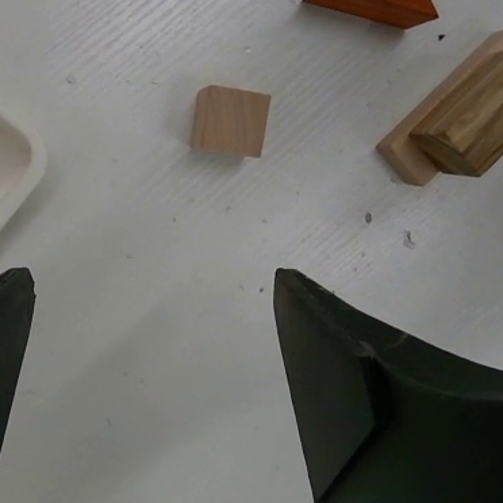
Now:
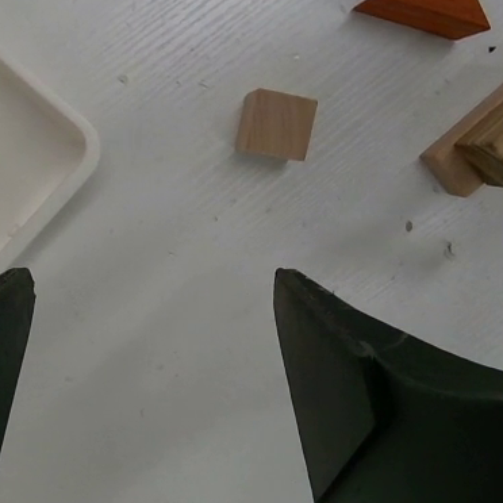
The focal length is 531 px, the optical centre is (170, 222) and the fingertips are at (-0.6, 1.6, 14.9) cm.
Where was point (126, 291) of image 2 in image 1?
[86, 298]
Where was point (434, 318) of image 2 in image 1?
[397, 308]
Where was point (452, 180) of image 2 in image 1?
[408, 170]
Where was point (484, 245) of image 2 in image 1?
[442, 233]
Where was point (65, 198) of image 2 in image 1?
[14, 206]
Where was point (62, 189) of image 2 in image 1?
[11, 198]
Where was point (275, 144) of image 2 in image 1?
[230, 141]
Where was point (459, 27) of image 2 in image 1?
[408, 16]
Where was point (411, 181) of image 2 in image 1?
[368, 173]
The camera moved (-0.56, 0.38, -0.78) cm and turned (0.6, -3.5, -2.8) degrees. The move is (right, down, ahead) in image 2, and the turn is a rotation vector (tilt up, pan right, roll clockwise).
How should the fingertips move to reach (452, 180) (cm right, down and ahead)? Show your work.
Match in image 1: (408, 170)
Lens distortion: small
Corrected for the turn = (408, 170) rotated by (-0.6, 3.5, 2.8) degrees = (450, 187)
Parallax in y = 187 - 180 = 7 px, too small to triangulate
Depth by eye: about 27.3 cm
Right of the camera = (x - centre x) * depth / focal length = (452 - 170) * 27.3 / 531 = 14.5 cm
Down from the camera = (y - centre y) * depth / focal length = (180 - 222) * 27.3 / 531 = -2.2 cm
From the fingertips = (right, down, depth) - fingertips = (14.5, -2.2, 27.3) - (-0.6, 1.6, 14.9) = (15.1, -3.8, 12.4) cm
If I closed now, would that point be between the fingertips? no
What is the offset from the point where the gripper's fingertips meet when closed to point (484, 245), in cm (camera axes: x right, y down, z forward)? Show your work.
Match in image 1: (442, 233)
Lens distortion: small
Corrected for the turn = (442, 233) rotated by (-0.6, 3.5, 2.8) degrees = (483, 254)
Parallax in y = 254 - 245 = 9 px, too small to triangulate
Depth by eye: about 29.3 cm
Right of the camera: about 17.6 cm
Down from the camera: about 1.3 cm
From the fingertips = (right, down, depth) - fingertips = (17.6, 1.3, 29.3) - (-0.6, 1.6, 14.9) = (18.2, -0.3, 14.4) cm
If I closed now, would that point be between the fingertips? no
